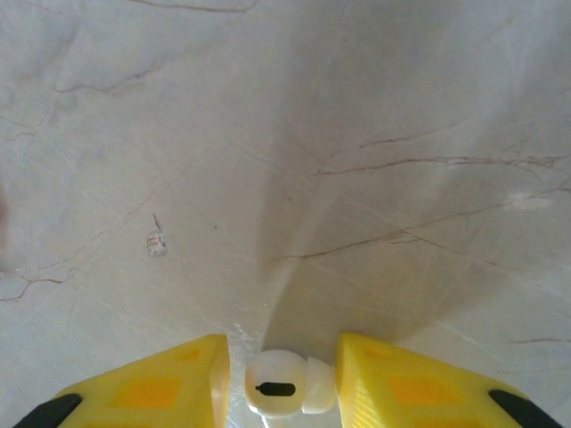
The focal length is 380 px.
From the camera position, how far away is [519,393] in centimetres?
6.2

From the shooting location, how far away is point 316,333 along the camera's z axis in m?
0.09

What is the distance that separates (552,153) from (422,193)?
2.1cm

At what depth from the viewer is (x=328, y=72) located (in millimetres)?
64

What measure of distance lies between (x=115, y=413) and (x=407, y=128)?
0.220 ft

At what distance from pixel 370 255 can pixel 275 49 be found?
0.145 ft

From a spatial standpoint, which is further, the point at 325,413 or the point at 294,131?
the point at 325,413

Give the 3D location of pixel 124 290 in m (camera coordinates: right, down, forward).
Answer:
(-0.043, 0.020, 0.099)

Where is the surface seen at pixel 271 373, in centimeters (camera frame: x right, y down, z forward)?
(-0.3, 3.8, 9.0)

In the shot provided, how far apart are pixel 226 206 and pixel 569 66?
6.4 cm

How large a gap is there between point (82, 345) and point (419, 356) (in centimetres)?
9.9

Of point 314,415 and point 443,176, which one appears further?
point 314,415

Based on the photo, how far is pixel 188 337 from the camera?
0.335 feet

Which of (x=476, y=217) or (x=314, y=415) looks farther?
(x=314, y=415)

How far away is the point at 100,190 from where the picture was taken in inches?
3.38

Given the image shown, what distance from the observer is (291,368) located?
0.09 m

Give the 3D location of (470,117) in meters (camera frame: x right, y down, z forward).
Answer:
(0.031, -0.016, 0.063)

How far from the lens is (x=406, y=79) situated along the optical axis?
0.204 ft

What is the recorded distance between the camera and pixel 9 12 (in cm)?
7.1

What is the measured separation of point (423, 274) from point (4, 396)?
16.0 centimetres

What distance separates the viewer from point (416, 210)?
0.07 m
